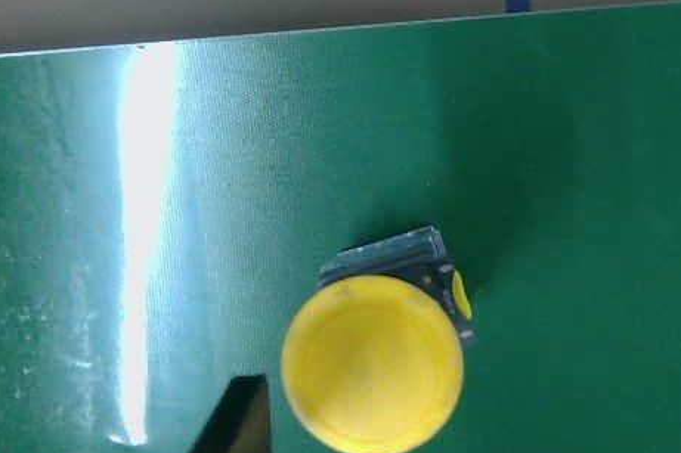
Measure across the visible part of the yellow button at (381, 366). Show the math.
Physical span ≈ 4.4 cm
Edges: (282, 366), (461, 366)
Span in the image = 461 − 282 = 179 px
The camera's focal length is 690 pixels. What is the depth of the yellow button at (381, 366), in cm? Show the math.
Distance = focal length × physical span / span in the image = 690 × 4.4 / 179 = 17.0 cm
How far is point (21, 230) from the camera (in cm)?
22.2
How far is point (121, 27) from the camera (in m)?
0.28
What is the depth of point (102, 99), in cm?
21.7
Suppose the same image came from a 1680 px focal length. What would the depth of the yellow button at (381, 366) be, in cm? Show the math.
Distance = focal length × physical span / span in the image = 1680 × 4.4 / 179 = 41.3 cm
